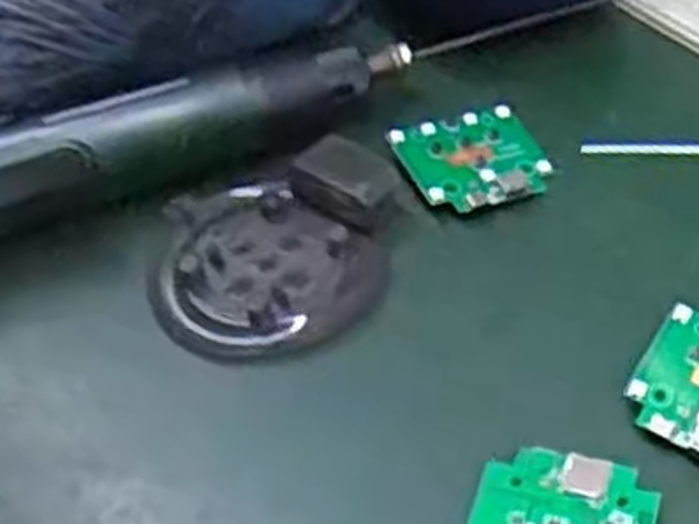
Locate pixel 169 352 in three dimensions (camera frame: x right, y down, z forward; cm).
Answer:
(-6.6, 3.4, 48.4)

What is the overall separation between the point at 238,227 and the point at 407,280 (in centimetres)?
7.2

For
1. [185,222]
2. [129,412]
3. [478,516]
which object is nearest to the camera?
[478,516]

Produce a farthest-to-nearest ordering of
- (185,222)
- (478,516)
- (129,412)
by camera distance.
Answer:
1. (185,222)
2. (129,412)
3. (478,516)

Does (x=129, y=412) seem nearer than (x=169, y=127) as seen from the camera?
Yes

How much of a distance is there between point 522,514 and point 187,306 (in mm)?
162

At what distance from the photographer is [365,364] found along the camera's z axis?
0.47 metres

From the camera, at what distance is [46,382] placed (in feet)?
1.60

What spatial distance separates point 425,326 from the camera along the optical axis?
18.89 inches

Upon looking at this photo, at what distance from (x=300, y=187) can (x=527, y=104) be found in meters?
0.11

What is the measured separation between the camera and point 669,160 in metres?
0.53

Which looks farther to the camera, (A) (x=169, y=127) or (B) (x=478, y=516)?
(A) (x=169, y=127)

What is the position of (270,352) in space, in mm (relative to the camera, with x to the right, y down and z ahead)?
(-29, 34, 478)

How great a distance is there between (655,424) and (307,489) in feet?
0.40

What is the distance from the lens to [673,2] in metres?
0.60

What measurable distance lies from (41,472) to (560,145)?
24.9 centimetres

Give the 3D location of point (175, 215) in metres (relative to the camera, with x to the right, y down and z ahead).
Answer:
(-0.069, -0.019, 0.519)

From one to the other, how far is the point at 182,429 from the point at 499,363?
117 millimetres

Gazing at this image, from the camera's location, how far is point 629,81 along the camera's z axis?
1.847ft

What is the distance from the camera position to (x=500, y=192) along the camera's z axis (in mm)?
514

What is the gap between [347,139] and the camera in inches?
20.87

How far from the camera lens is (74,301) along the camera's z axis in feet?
1.65
